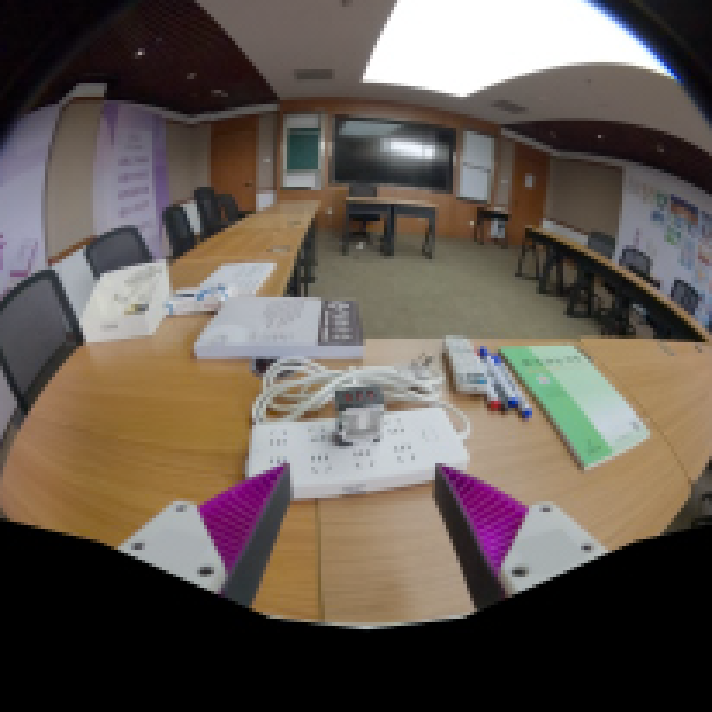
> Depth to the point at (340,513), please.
The point at (340,513) is at a depth of 25.8 centimetres.
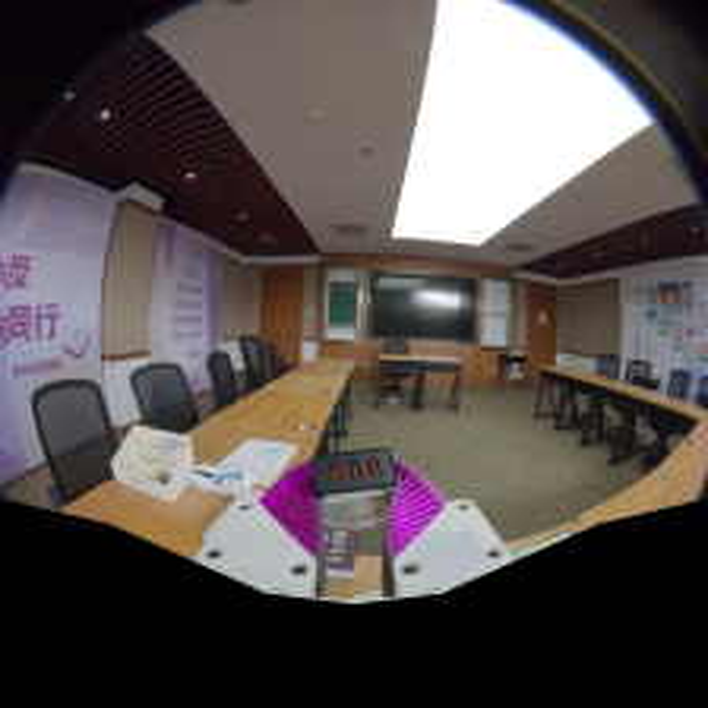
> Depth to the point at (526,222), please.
The point at (526,222) is at a depth of 283.9 centimetres.
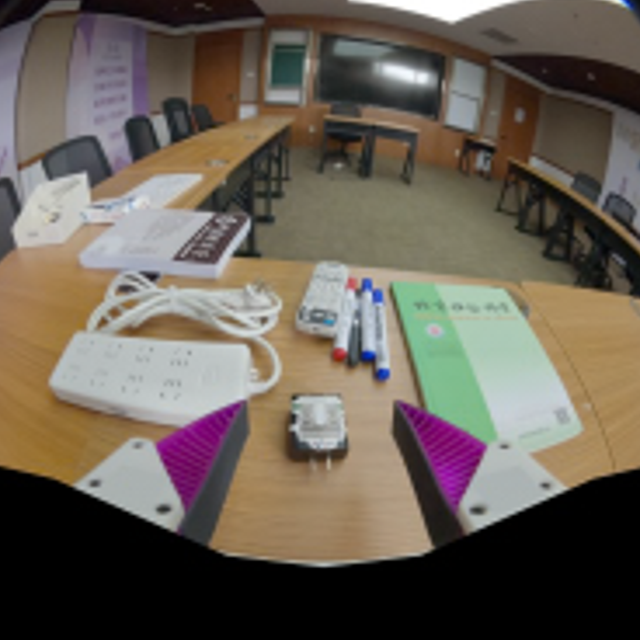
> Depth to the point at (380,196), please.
The point at (380,196) is at a depth of 305.1 centimetres.
